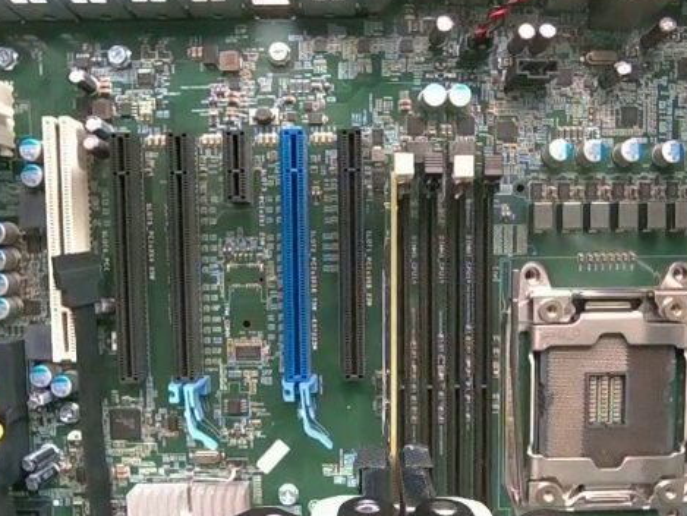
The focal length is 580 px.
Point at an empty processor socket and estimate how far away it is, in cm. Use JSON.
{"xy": [607, 389], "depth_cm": 21.6}
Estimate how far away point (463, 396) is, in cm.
21.7
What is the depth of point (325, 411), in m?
0.220
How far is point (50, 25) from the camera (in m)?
0.210
